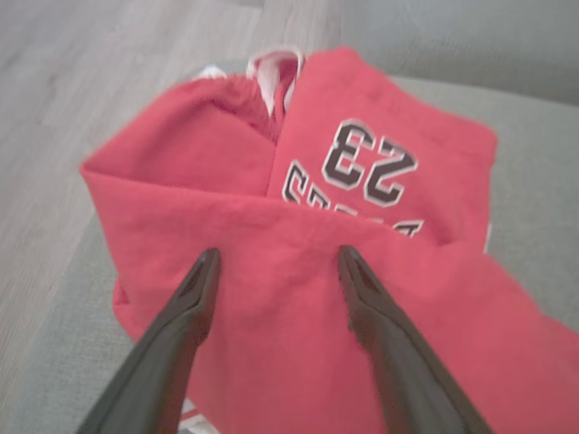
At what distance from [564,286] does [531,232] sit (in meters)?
0.03

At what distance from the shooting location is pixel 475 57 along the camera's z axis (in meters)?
0.37

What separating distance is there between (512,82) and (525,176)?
256 millimetres

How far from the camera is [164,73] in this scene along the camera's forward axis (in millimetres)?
763

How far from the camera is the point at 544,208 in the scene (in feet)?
0.63

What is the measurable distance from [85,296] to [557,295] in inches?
10.79

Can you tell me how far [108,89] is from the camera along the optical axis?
2.393 ft

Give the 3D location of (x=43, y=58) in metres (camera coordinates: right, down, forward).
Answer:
(-0.699, -0.450, 0.767)

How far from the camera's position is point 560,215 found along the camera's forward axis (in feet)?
0.63

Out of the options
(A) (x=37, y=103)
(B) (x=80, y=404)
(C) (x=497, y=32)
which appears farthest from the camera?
(A) (x=37, y=103)

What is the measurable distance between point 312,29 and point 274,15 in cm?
13.1

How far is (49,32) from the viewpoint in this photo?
815mm

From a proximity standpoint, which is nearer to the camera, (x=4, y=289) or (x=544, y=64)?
(x=544, y=64)

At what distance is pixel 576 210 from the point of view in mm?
193

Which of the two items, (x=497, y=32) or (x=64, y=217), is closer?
(x=497, y=32)

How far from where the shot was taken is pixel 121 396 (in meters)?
0.06

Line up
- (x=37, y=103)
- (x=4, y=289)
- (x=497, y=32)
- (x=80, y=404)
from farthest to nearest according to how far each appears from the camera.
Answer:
(x=37, y=103) → (x=4, y=289) → (x=497, y=32) → (x=80, y=404)

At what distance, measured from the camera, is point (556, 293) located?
16.8 centimetres

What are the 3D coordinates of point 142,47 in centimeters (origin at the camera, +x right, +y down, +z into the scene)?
(-42.0, -48.4, 80.0)

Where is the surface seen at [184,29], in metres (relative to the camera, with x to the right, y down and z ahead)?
(-0.314, -0.558, 0.838)

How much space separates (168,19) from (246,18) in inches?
9.45

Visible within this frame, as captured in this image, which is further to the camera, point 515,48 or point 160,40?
point 160,40

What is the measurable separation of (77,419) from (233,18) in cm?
101.5
